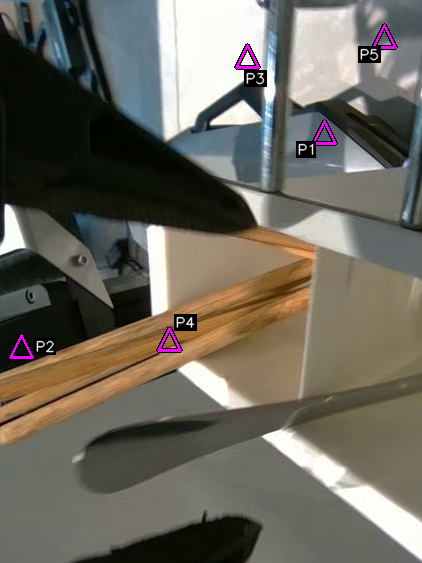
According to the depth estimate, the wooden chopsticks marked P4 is 20cm from the camera.
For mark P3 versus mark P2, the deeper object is mark P3.
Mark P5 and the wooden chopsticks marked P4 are 73cm apart.
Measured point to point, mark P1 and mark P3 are 49cm apart.
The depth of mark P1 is 57cm.
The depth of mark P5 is 75cm.
